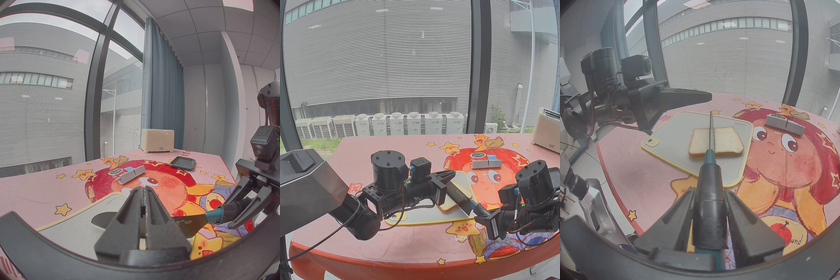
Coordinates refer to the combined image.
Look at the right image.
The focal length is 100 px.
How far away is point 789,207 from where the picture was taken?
0.288ft

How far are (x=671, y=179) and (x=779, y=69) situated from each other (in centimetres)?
96.8

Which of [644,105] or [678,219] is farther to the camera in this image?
[644,105]

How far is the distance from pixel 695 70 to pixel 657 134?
100.8 cm

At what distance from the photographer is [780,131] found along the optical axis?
0.210m

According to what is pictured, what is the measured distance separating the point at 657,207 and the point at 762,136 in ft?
0.853

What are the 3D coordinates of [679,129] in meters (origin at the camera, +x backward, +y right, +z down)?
(-0.266, -0.058, -0.028)

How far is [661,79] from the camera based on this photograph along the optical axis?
114.1 centimetres

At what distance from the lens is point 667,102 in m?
0.130

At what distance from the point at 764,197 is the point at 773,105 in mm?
389

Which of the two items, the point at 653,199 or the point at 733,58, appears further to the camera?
the point at 733,58

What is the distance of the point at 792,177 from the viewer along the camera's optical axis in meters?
0.120

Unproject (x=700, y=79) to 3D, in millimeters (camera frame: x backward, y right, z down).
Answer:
(-973, -5, -673)

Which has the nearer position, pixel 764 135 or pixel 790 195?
pixel 790 195

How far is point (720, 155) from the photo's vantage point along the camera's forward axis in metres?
0.178

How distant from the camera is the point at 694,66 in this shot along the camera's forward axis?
2.980 feet

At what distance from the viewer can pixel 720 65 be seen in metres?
0.759

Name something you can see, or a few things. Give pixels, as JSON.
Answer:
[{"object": "knife", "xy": [710, 128]}]
